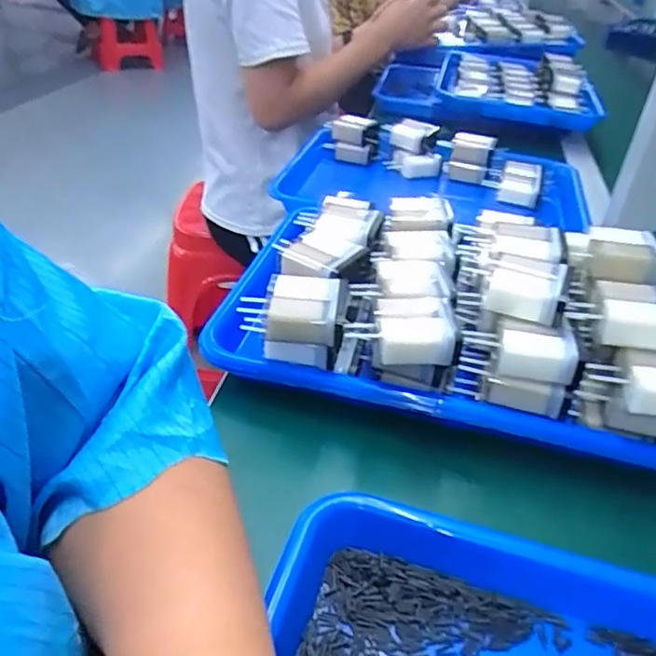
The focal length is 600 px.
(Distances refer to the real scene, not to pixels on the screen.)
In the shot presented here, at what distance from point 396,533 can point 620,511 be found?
154 millimetres

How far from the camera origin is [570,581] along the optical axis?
11.38 inches

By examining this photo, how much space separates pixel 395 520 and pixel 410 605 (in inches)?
1.56

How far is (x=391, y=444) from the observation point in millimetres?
384

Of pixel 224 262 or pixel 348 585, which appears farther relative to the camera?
pixel 224 262

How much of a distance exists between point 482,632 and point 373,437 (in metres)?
0.134

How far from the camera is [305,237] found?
434 mm

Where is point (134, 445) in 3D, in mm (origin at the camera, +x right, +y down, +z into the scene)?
(-84, 51, 260)

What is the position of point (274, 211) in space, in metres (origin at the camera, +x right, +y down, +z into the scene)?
(-0.092, -0.202, 1.029)

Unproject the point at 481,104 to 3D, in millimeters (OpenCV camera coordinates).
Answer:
(224, -326, 874)

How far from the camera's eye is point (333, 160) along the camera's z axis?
30.68 inches

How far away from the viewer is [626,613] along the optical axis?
285 mm

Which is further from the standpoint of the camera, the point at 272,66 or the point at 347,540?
the point at 272,66

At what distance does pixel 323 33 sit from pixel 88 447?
0.962 m

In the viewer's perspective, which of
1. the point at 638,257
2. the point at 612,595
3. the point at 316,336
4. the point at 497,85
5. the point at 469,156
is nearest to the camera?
the point at 612,595

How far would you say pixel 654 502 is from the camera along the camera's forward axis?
1.181 ft

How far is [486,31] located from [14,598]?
130.4 centimetres

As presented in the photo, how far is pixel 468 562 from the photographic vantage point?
0.980 feet

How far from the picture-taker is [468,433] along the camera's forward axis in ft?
1.280

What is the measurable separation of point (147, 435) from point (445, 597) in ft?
0.539

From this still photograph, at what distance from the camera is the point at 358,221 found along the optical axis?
18.25 inches

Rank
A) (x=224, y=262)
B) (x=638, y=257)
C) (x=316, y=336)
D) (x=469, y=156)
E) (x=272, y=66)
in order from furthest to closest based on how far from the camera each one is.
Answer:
(x=224, y=262) > (x=272, y=66) > (x=469, y=156) > (x=638, y=257) > (x=316, y=336)

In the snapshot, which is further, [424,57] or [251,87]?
[424,57]
